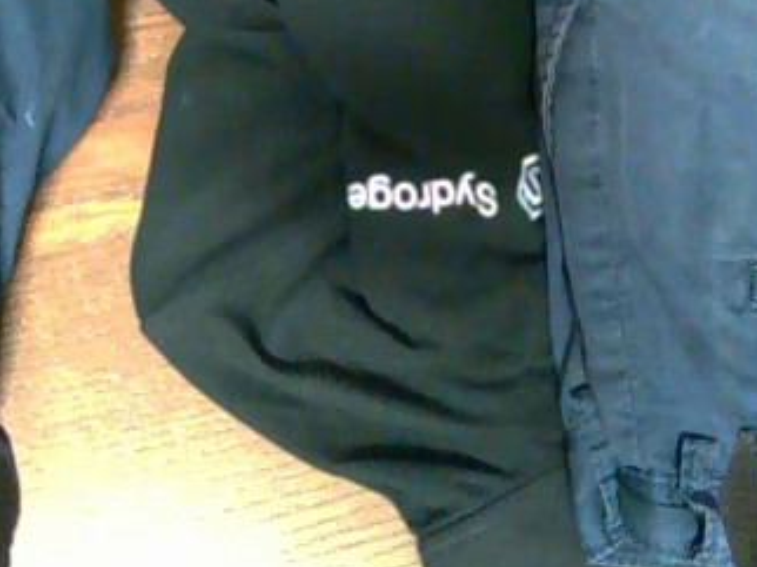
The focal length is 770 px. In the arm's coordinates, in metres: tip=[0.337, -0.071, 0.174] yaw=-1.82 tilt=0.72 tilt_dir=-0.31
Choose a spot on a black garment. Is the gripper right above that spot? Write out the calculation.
Black garment: at (374, 215)
Where the gripper would land: (341, 456)
Error right in the image ≈ 0.010 m
Error up in the image ≈ 0.079 m
Image right, in the arm's axes = (cos(yaw), sin(yaw)) = (cos(-1.82), sin(-1.82)) = (-0.247, -0.969)
Image up, in the arm's axes = (-sin(yaw), cos(yaw)) = (0.969, -0.247)
Move = error right · image right + error up · image up = 0.010 · (-0.247, -0.969) + 0.079 · (0.969, -0.247) = (0.074, -0.029) m
New position = tip + move = (0.337, -0.071) + (0.074, -0.029) = (0.411, -0.100) m
Length of the move = √(0.074² + (-0.029)²) = 0.079 m
Lined up (within 0.02 m)? 0.079 ≥ 0.02, so no
